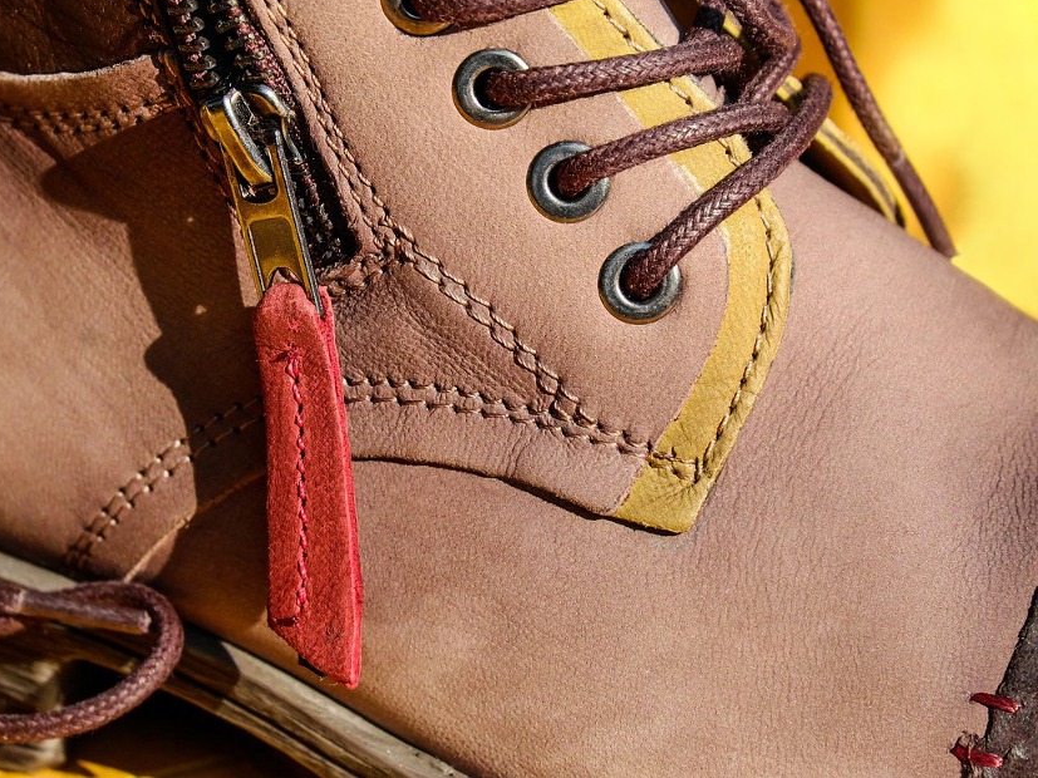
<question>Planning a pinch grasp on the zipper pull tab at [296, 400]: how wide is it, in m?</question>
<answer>Approximately 0.009 m.</answer>
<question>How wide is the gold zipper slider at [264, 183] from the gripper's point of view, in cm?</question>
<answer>0.7 cm wide.</answer>
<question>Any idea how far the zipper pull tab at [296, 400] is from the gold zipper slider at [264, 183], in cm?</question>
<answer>roughly 2.5 cm</answer>
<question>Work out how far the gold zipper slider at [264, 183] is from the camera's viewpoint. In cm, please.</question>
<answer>Approximately 19.2 cm.</answer>
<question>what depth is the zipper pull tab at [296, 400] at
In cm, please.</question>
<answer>The depth is 19.7 cm.</answer>
